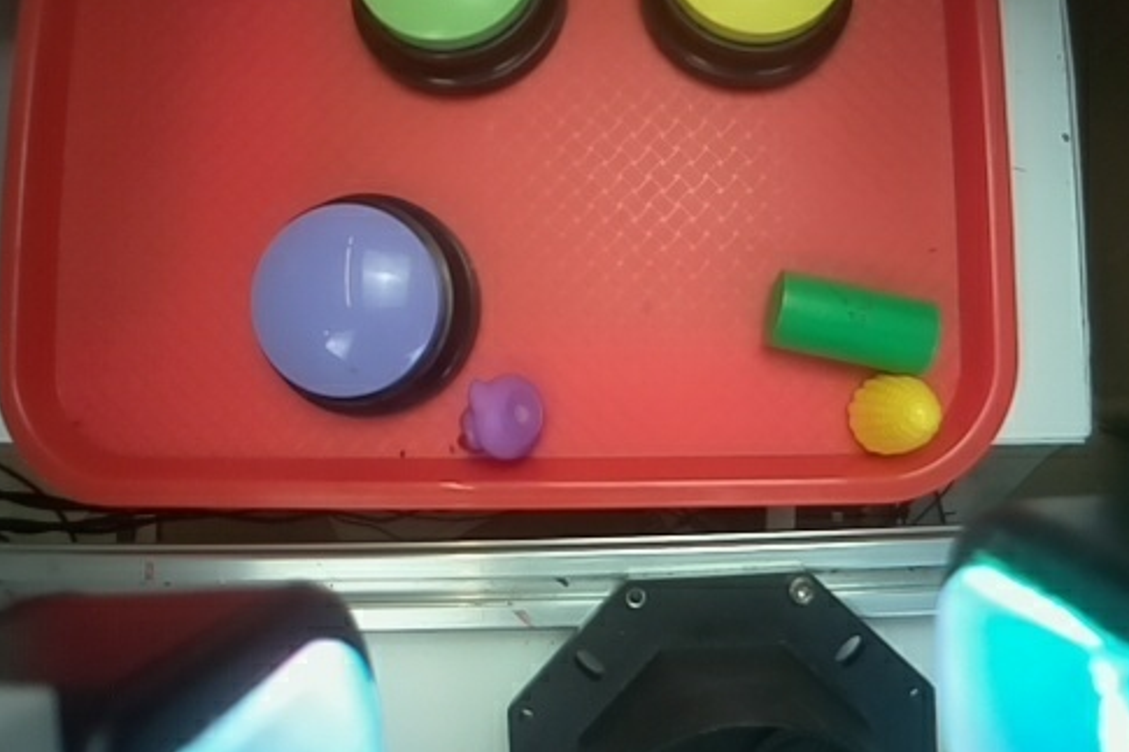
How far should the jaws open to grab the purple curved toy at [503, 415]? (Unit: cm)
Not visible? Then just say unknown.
about 3.1 centimetres

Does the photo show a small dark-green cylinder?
yes

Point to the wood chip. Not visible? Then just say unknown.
unknown

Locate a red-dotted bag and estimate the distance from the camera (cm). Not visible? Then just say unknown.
unknown

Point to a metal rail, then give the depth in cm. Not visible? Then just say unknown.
[534, 569], 29.8 centimetres

